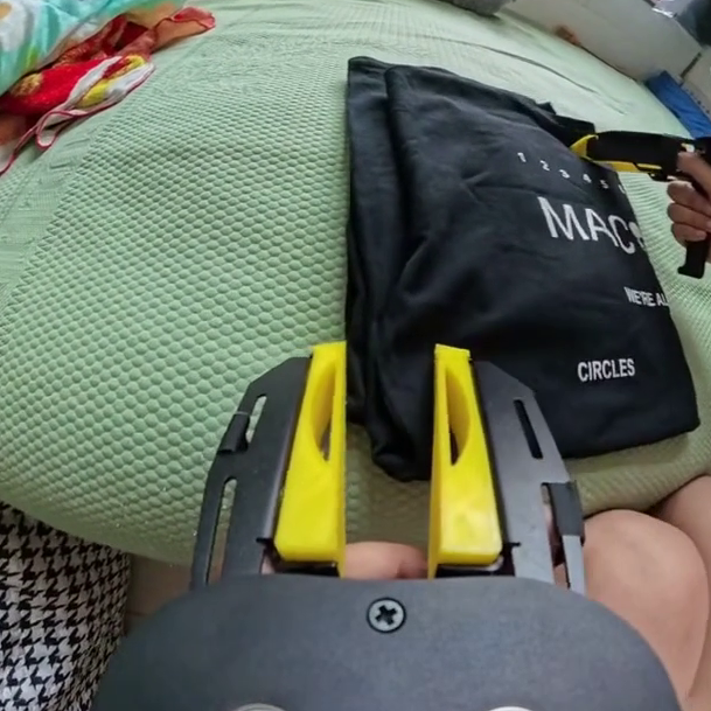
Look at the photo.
The camera is separated from the point at (150, 171) by 20.3 centimeters.
The distance of the point at (190, 210) from the point at (599, 494) is about 33.5 centimeters.
The depth of the point at (360, 339) is 16.9 centimeters.
